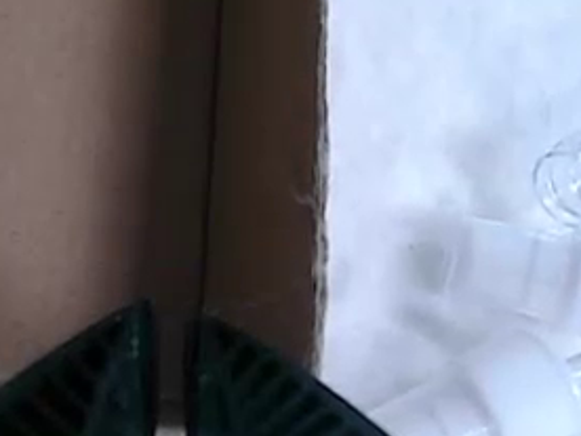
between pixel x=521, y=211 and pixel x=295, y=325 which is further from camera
pixel x=521, y=211
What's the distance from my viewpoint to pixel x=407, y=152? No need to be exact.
approximately 240 millimetres
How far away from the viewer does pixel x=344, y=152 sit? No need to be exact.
approximately 235 millimetres
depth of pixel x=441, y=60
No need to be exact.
approximately 257 millimetres
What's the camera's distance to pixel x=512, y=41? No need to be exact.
approximately 268 millimetres
